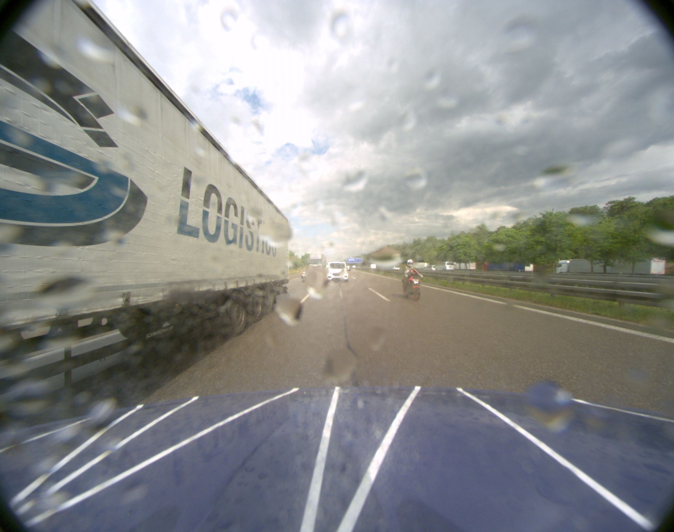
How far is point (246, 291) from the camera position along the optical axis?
586 cm

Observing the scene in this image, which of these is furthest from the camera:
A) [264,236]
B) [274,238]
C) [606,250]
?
[606,250]

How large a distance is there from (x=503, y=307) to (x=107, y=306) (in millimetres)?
10079

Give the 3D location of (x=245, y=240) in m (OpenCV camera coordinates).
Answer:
(-2.27, -0.68, 5.80)

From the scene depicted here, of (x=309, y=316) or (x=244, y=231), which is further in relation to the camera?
(x=309, y=316)

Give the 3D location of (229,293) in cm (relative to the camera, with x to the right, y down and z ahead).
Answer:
(-224, 51, 486)

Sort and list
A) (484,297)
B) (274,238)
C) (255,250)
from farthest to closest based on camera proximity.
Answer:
(484,297)
(274,238)
(255,250)

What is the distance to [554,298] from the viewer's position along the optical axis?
8.43 meters

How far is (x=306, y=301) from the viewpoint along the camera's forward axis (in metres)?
11.4

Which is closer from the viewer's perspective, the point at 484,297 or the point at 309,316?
the point at 309,316

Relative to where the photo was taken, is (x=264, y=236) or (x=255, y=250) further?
(x=264, y=236)

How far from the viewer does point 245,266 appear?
226 inches

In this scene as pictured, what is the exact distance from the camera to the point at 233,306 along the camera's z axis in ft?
17.2

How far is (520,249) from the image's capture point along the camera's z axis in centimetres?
4884

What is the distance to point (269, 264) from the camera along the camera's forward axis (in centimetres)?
766

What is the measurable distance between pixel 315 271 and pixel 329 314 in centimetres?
3509

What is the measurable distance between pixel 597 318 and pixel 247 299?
9383 mm

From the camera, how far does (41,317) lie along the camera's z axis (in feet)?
5.74

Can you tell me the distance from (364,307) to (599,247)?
51.6 meters

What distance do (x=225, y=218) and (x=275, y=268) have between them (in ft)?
12.6

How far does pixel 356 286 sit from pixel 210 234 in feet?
47.7

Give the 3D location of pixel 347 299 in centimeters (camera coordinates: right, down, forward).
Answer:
(44, 151, 1144)

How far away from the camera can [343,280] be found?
25867mm
